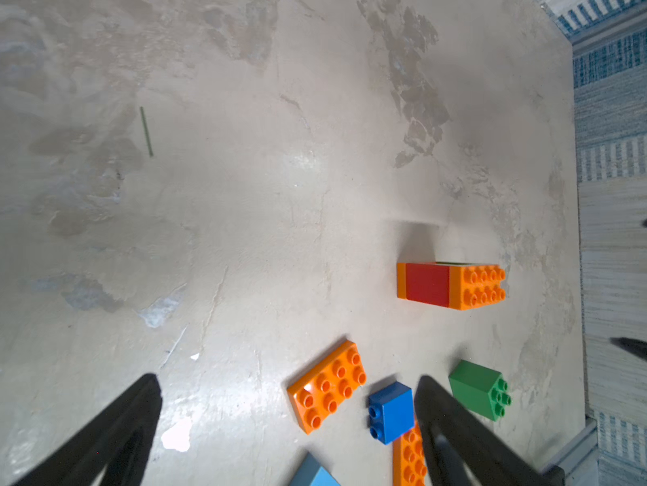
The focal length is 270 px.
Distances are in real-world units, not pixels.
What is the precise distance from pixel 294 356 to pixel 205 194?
122 mm

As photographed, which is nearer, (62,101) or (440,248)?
(62,101)

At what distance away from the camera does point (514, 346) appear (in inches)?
15.88

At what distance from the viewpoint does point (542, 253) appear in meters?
0.476

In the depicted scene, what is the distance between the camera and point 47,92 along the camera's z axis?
0.115 m

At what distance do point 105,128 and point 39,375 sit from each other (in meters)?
0.118

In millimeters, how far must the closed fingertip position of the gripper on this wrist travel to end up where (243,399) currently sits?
98

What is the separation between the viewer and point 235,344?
0.170m

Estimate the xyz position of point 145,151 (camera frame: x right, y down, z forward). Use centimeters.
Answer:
(-10.1, -4.8, 14.1)

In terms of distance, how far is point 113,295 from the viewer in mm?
130

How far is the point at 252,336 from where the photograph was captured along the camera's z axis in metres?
0.177

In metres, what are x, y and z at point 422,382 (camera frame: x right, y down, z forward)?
(0.033, 0.045, 0.101)

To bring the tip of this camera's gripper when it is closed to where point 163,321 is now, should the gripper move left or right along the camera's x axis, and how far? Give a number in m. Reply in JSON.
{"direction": "left", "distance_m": 0.079}

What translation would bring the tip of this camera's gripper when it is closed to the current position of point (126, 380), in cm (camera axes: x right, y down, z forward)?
(-9.2, 2.0, 3.8)

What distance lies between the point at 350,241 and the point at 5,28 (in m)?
0.230

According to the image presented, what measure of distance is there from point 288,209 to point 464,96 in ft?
0.937

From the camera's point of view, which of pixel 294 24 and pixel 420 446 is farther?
pixel 420 446

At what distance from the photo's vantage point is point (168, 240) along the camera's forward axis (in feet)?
0.482

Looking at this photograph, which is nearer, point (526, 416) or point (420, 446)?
point (420, 446)

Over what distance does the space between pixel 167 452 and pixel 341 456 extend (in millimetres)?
134

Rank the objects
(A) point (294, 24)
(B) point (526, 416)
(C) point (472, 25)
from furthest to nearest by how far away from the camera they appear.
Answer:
(B) point (526, 416) > (C) point (472, 25) > (A) point (294, 24)

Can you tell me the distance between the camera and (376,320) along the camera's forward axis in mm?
246

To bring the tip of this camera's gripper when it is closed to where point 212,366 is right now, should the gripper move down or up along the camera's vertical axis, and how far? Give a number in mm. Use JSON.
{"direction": "down", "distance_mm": 23}

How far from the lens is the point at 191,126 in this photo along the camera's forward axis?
6.15 inches

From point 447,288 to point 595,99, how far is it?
2.241ft

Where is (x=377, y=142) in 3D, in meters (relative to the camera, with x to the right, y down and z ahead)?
(0.047, -0.086, 0.254)

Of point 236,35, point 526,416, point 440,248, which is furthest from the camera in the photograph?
point 526,416
